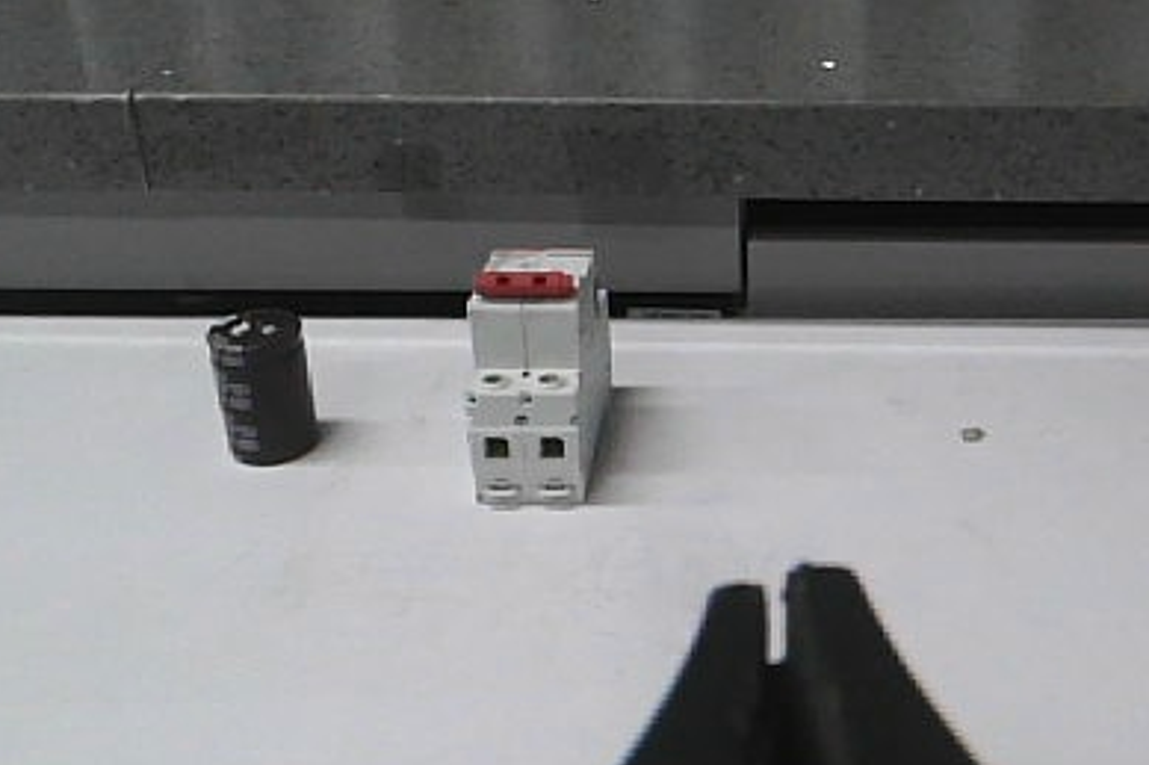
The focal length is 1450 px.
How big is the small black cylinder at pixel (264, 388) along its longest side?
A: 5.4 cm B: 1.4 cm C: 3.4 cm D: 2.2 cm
A: 5.4 cm
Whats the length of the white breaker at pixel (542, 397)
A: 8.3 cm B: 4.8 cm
A: 8.3 cm
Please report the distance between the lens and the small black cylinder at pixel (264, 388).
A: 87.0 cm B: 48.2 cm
B: 48.2 cm
